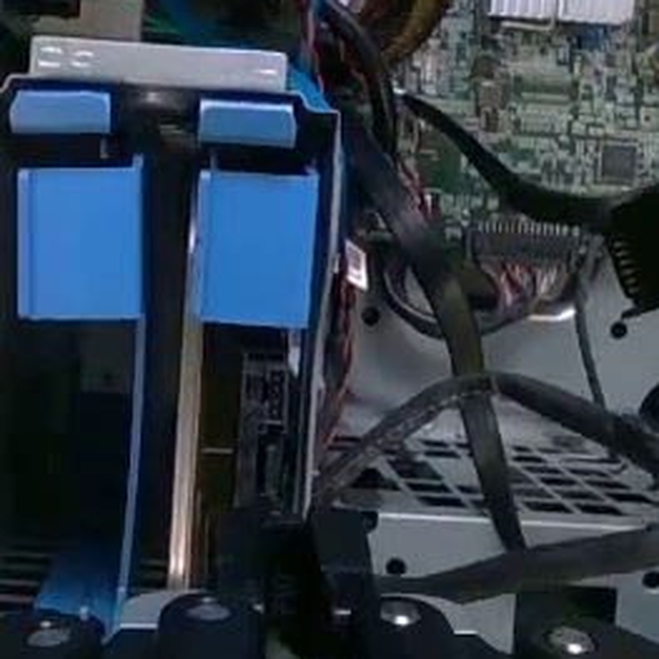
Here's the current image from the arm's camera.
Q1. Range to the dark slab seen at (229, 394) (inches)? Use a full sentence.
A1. The estimated depth of the dark slab seen at (229, 394) from the camera is 7 inches.

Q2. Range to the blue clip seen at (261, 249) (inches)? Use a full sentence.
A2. The estimated depth of the blue clip seen at (261, 249) from the camera is 7 inches.

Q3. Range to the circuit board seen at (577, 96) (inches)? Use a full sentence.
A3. The estimated depth of the circuit board seen at (577, 96) from the camera is 12 inches.

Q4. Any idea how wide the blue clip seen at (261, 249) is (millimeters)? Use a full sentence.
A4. The physical width of the blue clip seen at (261, 249) comes out to 19 millimeters.

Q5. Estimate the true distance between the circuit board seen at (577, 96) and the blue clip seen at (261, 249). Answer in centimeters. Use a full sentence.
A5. The Euclidean distance from the circuit board seen at (577, 96) to the blue clip seen at (261, 249) measures 18 centimeters.

